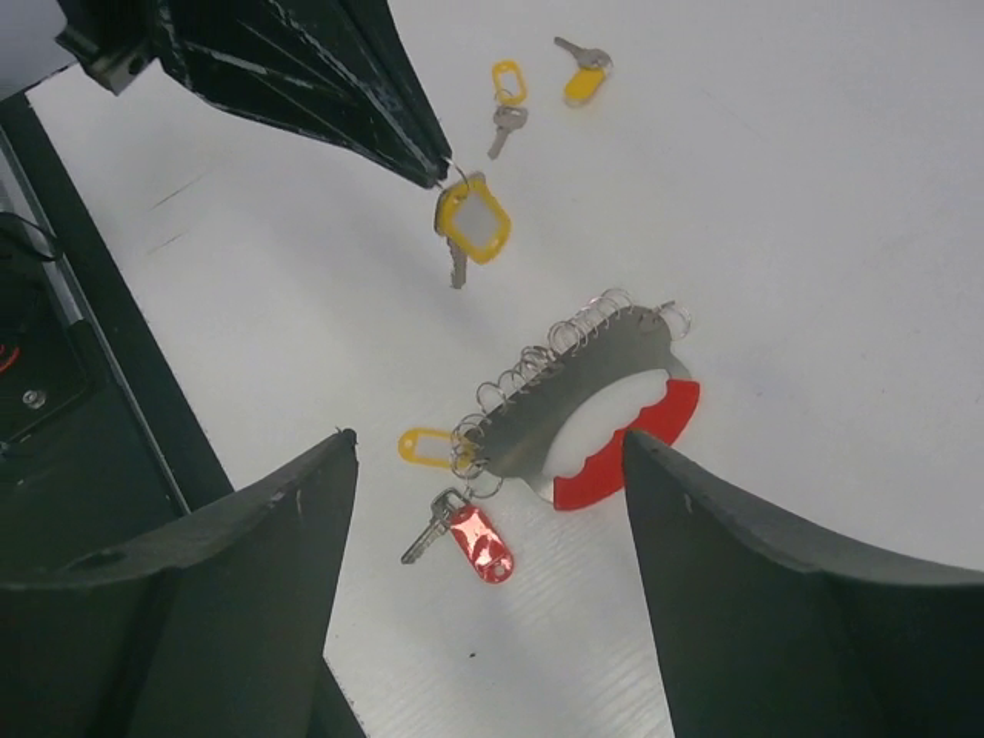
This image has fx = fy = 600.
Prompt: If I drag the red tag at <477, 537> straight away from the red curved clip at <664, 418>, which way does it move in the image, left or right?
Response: left

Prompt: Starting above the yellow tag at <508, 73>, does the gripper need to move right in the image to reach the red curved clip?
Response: yes

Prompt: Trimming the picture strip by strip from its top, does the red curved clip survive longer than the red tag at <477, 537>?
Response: no

